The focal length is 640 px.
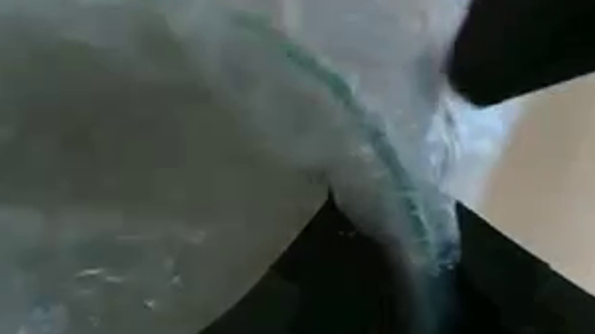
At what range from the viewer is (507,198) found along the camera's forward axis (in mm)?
136

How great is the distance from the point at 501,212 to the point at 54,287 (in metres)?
0.088

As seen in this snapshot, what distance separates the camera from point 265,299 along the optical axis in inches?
2.70

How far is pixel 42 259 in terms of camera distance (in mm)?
110

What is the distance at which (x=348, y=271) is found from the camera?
0.074 meters

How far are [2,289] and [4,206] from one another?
1.4 cm

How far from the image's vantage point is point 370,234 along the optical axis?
86 millimetres

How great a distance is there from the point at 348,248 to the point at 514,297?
21mm

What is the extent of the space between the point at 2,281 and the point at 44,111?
29 millimetres

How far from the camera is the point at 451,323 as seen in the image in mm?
77

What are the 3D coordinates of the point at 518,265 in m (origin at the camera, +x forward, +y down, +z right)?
(0.074, 0.012, 0.026)

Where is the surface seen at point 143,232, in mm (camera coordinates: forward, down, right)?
(109, 11, -25)

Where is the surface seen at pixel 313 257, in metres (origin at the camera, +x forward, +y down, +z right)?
(0.078, 0.011, 0.002)

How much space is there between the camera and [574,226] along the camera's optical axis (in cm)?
13.8

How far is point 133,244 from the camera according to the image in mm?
110

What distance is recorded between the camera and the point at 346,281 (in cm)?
7.2
